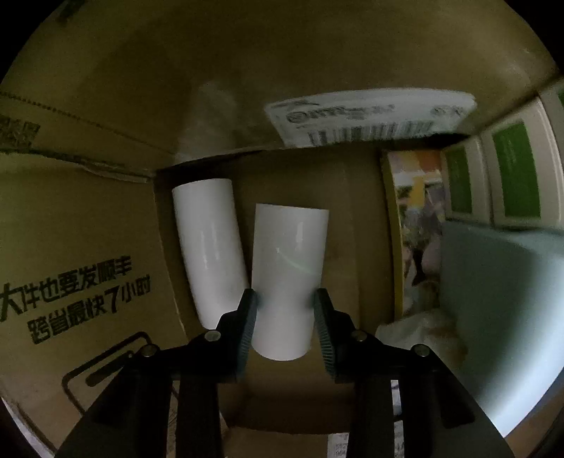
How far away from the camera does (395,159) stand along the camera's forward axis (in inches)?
5.70

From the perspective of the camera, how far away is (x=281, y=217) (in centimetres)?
10.5

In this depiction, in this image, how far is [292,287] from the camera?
0.374 ft

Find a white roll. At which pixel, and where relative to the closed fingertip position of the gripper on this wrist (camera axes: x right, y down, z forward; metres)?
(289, 264), offset (0.003, -0.022, -0.018)

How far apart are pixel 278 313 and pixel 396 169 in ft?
0.44

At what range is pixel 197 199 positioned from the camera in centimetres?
15.5

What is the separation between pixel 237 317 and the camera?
97mm

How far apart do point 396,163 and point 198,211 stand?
0.516 ft

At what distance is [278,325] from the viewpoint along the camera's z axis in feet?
0.38

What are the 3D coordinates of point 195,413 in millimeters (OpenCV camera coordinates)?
(-25, 51, 43)

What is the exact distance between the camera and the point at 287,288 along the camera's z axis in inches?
4.49

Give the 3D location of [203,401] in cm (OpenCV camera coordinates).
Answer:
(-2.3, 5.0, 4.8)

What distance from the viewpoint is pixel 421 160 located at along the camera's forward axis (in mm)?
141
